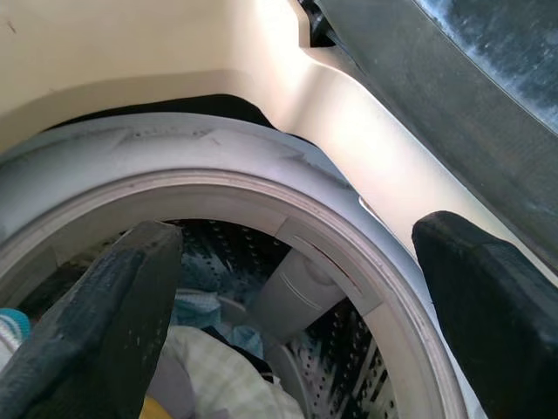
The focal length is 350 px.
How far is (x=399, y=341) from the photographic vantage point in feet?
1.12

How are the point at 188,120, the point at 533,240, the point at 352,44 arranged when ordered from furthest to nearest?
the point at 188,120, the point at 352,44, the point at 533,240

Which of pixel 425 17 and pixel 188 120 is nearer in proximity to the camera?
pixel 425 17

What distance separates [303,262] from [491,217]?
11.11 inches

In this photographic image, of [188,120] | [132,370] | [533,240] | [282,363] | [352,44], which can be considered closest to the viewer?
[132,370]

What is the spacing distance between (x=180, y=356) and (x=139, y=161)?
9.78 inches

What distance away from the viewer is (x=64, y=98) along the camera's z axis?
21.8cm

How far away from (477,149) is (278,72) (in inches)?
5.91

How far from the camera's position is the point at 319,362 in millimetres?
601

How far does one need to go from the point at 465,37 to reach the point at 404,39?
30 millimetres

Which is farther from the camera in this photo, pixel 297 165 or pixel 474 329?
pixel 297 165

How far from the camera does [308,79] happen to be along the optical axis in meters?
0.26

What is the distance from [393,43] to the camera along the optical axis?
7.91 inches

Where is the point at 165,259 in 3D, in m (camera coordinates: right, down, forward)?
(-0.027, 0.013, 0.082)

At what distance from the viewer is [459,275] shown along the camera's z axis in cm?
7.8

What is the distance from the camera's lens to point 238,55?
0.890 feet

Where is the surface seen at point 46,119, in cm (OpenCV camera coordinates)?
(-14.5, -5.3, 22.1)

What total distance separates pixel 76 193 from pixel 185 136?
98 millimetres

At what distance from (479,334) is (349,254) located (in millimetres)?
280

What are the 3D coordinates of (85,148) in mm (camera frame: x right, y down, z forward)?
(-151, -43, 275)

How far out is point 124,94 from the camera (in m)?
0.25

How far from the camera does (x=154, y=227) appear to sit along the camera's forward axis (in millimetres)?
91

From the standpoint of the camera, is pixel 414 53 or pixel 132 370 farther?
pixel 414 53
